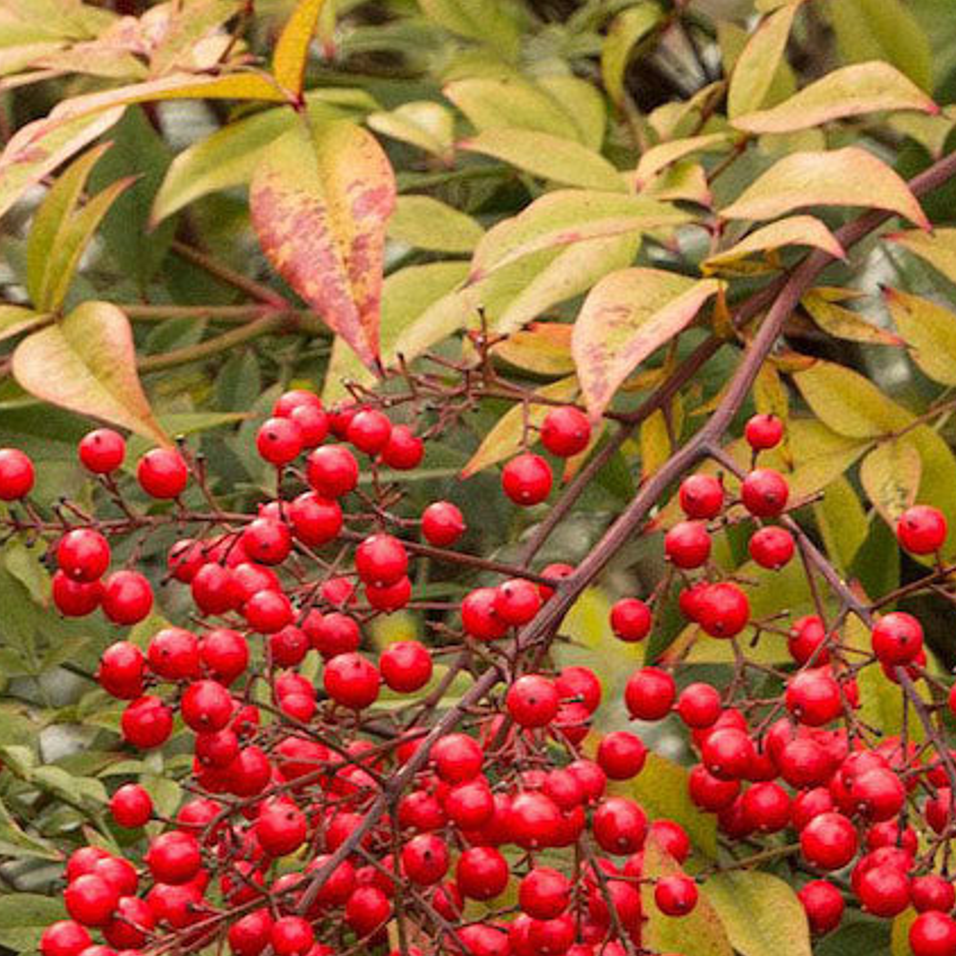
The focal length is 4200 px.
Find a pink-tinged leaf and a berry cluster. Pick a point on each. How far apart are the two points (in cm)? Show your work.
Pink-tinged leaf: at (327, 220), depth ≈ 61.9 cm
Berry cluster: at (499, 809), depth ≈ 58.4 cm
Difference across the image ≈ 8.4 cm
Depth difference = 61.9 - 58.4 = 3.5 cm
Straight-line distance = sqrt(difference across the image^2 + depth difference^2) = sqrt(8.4^2 + 3.5^2) = 9.1 cm
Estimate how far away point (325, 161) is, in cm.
63.1
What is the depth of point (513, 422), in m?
0.639
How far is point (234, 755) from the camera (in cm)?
59.1
